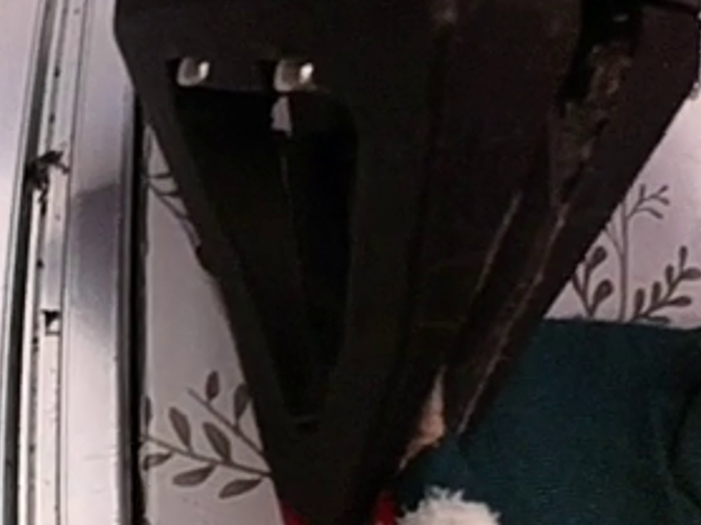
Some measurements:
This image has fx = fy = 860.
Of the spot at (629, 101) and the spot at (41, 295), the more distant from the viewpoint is the spot at (41, 295).
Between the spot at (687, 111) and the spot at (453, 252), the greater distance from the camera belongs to the spot at (687, 111).
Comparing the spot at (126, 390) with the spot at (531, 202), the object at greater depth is the spot at (126, 390).
